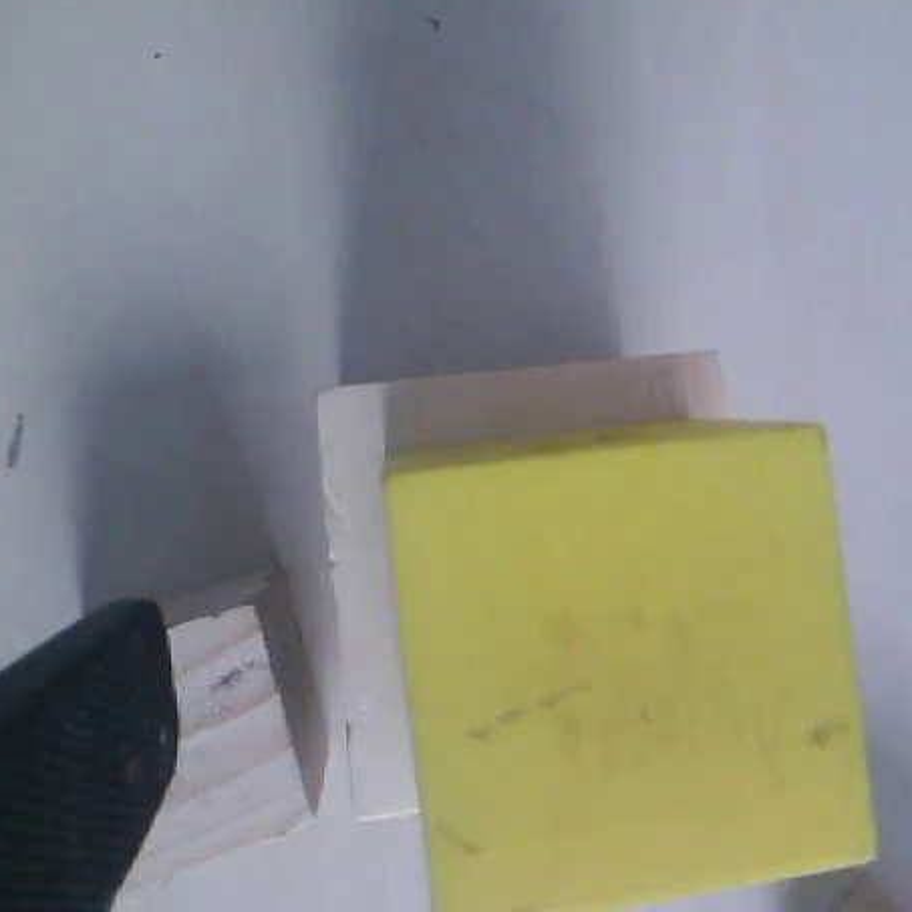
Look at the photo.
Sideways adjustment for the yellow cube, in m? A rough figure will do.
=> 0.01 meters right
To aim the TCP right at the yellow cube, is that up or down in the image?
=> down
